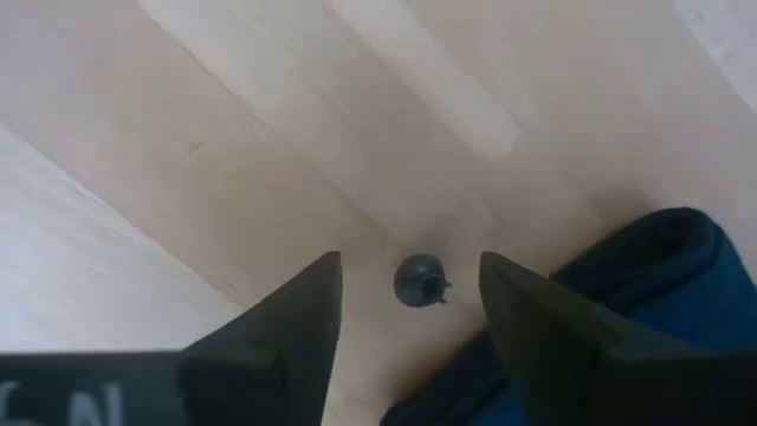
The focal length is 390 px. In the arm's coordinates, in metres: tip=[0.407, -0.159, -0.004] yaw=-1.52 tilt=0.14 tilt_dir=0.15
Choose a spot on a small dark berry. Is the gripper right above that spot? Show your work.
Small dark berry: pixel (419, 282)
Spot straight below the gripper: (415, 278)
Offset right in the image: about 0.001 m
Offset up in the image: about 0.001 m
Image right, in the arm's axes = (cos(yaw), sin(yaw)) = (cos(-1.52), sin(-1.52)) = (0.051, -0.999)
Image up, in the arm's axes = (-sin(yaw), cos(yaw)) = (0.999, 0.051)
Move = offset right * image right + offset up * image up = 0.001 * (0.051, -0.999) + 0.001 * (0.999, 0.051) = (0.001, -0.001) m
Target = tip + move = (0.407, -0.159) + (0.001, -0.001) = (0.408, -0.160) m
Length of the move = sqrt(0.001^2 + (-0.001)^2) = 0.001 m
Lined up (within 0.02 m)? 0.001 < 0.02, so yes
